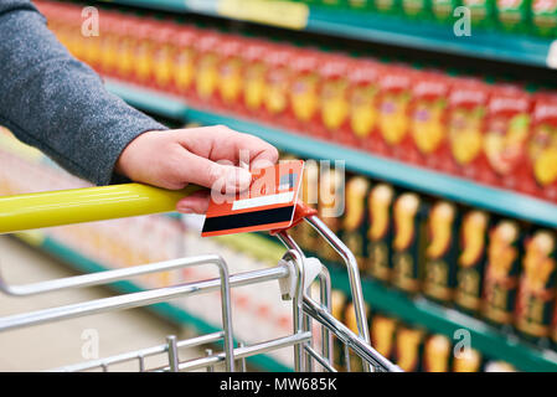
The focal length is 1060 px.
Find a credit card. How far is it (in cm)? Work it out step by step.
Location: (257, 202)
Edge pixels: (201, 233), (303, 170)
Span in the image = sqrt((303 - 201)^2 + (233 - 170)^2) = 120 px
True span ≈ 9.0 cm
Distance = focal length * true span / span in the image = 1060 * 9.0 / 120 = 79.5 cm
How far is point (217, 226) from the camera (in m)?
0.804
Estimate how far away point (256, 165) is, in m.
0.821
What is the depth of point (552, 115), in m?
1.168
